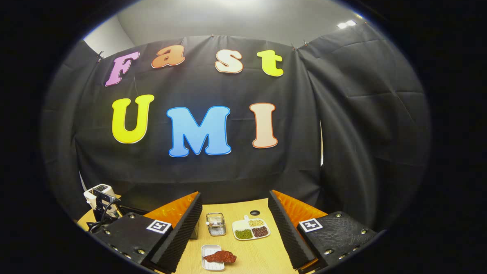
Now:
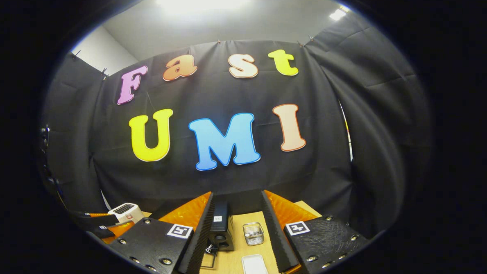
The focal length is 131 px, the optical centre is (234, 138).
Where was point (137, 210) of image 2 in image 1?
[110, 191]
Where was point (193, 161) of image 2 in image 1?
[167, 147]
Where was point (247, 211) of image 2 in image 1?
[215, 202]
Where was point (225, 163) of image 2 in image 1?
[197, 152]
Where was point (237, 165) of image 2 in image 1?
[208, 155]
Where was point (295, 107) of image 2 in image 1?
[272, 107]
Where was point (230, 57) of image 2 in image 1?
[219, 51]
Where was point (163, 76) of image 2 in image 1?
[152, 63]
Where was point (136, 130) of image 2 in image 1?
[117, 111]
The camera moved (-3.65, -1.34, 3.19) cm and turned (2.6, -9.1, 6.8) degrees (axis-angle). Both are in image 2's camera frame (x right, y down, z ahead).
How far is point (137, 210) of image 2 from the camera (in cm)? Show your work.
Same point in image 1: (110, 191)
Lens distortion: too large to triangulate
Estimated depth ≈ 46.0 cm
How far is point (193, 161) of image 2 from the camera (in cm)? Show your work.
Same point in image 1: (167, 147)
Lens distortion: too large to triangulate
Estimated depth ≈ 67.5 cm
